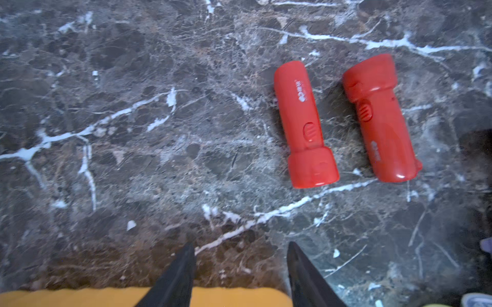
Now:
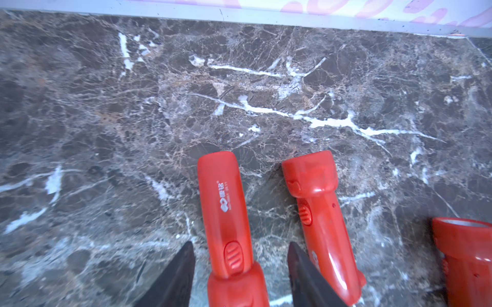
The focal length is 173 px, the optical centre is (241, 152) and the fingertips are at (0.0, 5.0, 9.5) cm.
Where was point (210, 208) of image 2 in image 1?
[289, 101]
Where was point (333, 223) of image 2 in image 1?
[392, 115]
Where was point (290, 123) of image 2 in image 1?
[346, 46]
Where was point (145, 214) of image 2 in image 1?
[234, 120]
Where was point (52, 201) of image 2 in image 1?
[172, 111]
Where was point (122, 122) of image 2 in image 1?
[211, 54]
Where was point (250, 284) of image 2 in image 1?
[324, 153]
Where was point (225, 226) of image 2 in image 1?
[303, 112]
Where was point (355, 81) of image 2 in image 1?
[412, 2]
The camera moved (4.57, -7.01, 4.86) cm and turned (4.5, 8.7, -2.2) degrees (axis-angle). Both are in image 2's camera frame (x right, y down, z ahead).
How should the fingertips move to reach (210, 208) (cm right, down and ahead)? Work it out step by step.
Same point in image 1: (289, 101)
Lens distortion: small, but non-square pixels can throw off triangulation
Estimated depth ≈ 12.5 cm
Right of the camera ≈ -2.2 cm
Down from the camera ≈ 3.8 cm
From the fingertips = (right, down, depth) − fingertips = (-2.2, 3.8, 12.5) − (0.0, 5.0, 9.5) = (-2.2, -1.2, 3.0) cm
Between the fingers? no
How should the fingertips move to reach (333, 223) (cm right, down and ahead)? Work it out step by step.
Same point in image 1: (392, 115)
Lens distortion: small
Without the rotation = (392, 115) rotated by (-4.5, -8.7, 2.2) degrees = (350, 137)
Parallax in y = 137 − 223 = -86 px
Pixels from centre = 137 − 152 = -15 px
Depth = (focal length × move down − pixels from centre × move ahead) ÷ parallax = (173 × (-7.01) − (-15) × 4.86) ÷ (-86) = (-1212.73 − (-72.9)) ÷ (-86) = -1139.83 ÷ (-86) = 13.3 cm
Right of the camera ≈ 7.1 cm
Down from the camera ≈ 5.2 cm
From the fingertips = (right, down, depth) − fingertips = (7.1, 5.2, 13.3) − (0.0, 5.0, 9.5) = (7.1, 0.2, 3.8) cm
Between the fingers? no
